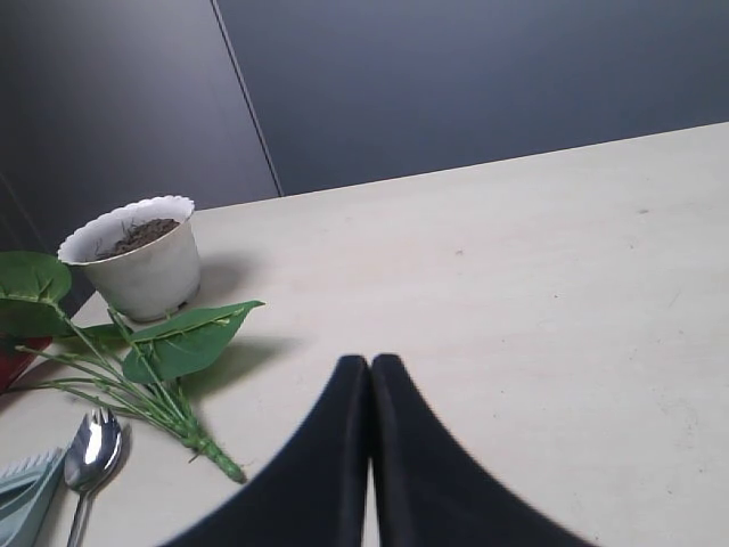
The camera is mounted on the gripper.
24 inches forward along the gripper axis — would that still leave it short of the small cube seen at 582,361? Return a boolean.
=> not in frame
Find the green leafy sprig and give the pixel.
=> 161,354
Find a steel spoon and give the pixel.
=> 92,448
